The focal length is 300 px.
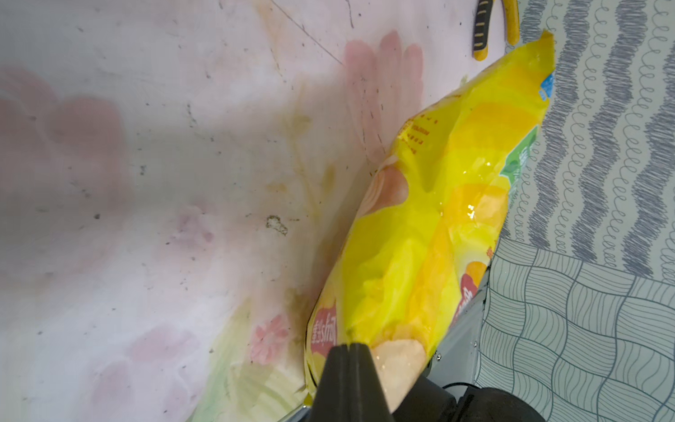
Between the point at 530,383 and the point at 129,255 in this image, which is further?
the point at 530,383

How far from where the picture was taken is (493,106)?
137 millimetres

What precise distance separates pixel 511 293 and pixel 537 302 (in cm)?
3.6

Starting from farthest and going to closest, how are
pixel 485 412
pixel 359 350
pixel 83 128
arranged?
pixel 485 412 > pixel 83 128 > pixel 359 350

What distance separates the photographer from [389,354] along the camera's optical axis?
12.0 cm

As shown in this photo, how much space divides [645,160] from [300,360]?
1.473 ft

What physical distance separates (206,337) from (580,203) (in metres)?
0.474

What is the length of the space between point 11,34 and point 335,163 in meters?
0.149

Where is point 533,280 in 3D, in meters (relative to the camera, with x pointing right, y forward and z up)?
(0.303, 0.461, -0.099)

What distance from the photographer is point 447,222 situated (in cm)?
13.4

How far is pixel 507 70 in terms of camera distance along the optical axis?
14.0cm

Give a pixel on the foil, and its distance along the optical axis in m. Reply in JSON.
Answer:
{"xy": [435, 217], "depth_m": 0.132}

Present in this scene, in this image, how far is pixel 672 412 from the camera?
375mm

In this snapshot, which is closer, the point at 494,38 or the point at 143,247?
the point at 143,247

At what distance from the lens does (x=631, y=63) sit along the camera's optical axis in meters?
0.344

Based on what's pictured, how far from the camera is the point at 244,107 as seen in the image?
0.497 feet

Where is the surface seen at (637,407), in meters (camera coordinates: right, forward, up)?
(0.395, 0.397, -0.240)

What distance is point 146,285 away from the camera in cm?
13.9
